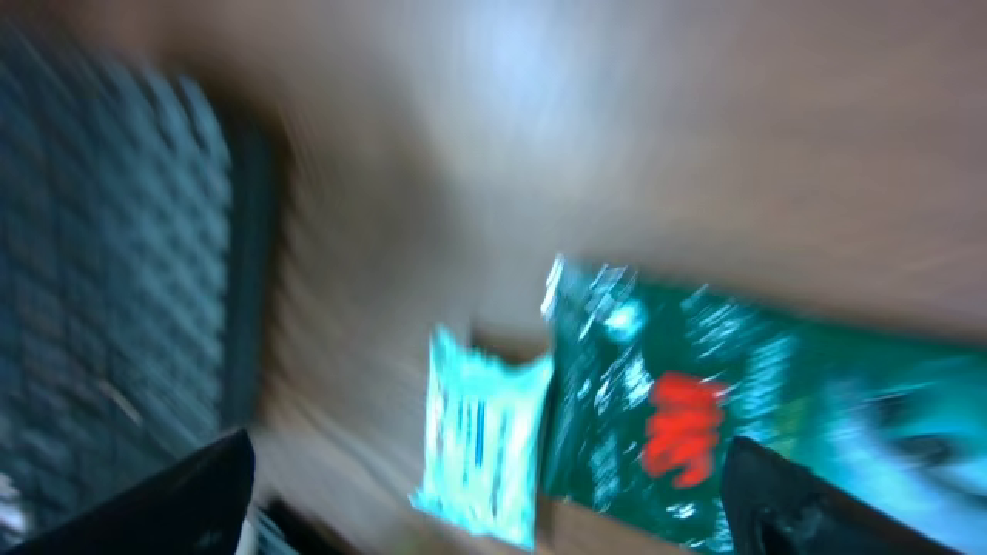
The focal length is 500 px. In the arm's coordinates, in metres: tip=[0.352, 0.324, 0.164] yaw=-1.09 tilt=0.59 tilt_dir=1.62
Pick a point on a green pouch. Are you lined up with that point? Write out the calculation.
Green pouch: at (694, 369)
Where the gripper would land: (675, 291)
Offset right in the image ~ 0.012 m
Offset up in the image ~ -0.035 m
Image right, in the arm's axes = (cos(yaw), sin(yaw)) = (cos(-1.09), sin(-1.09)) = (0.462, -0.887)
Image up, in the arm's axes = (-sin(yaw), cos(yaw)) = (0.887, 0.462)
Move = offset right * image right + offset up * image up = 0.012 * (0.462, -0.887) + (-0.035) * (0.887, 0.462) = (-0.026, -0.027) m
New position = tip + move = (0.352, 0.324) + (-0.026, -0.027) = (0.326, 0.297) m
Distance to move = sqrt((-0.026)**2 + (-0.027)**2) = 0.037 m
Lined up (within 0.02 m)? 0.037 >= 0.02, so no
